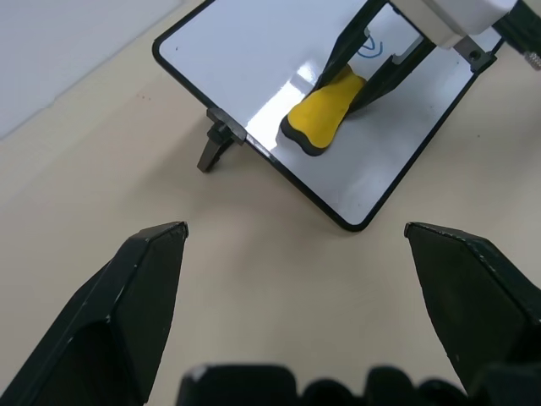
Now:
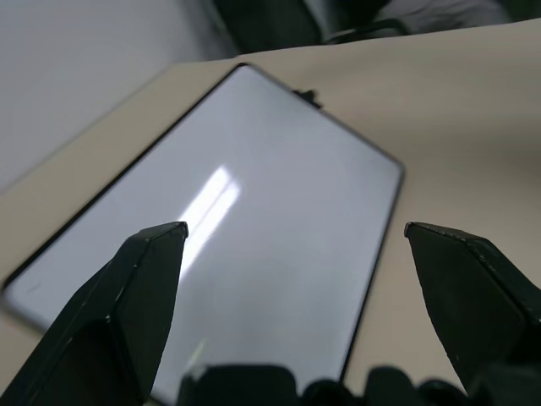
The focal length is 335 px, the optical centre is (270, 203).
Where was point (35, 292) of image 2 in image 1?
[180, 47]
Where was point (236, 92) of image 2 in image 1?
out of view
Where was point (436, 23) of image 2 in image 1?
out of view
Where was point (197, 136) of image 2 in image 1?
out of view
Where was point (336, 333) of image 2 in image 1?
[409, 140]
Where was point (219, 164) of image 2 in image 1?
out of view
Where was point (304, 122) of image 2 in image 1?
out of view
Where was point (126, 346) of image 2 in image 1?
on the gripper
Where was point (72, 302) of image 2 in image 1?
on the gripper
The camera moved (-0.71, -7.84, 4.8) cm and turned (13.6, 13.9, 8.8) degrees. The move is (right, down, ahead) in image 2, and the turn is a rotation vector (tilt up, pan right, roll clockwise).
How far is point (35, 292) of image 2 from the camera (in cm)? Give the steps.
Same point in image 1: (180, 47)
Lens distortion: small
Corrected for the turn = (180, 47) rotated by (-13.6, -13.9, -8.8) degrees = (77, 146)
Parallax in y = 146 - 292 = -146 px
Pixels from centre = 146 - 203 = -57 px
Depth = (focal length * move down - pixels from centre * move ahead) / parallax = (335 * (-7.84) - (-57) * 4.8) / (-146) = (-2626.4 - (-273.6)) / (-146) = -2352.8 / (-146) = 16.1 cm
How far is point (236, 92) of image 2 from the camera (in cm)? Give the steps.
Same point in image 1: out of view, so can't triangulate
Depth by eye ~ 29.1 cm
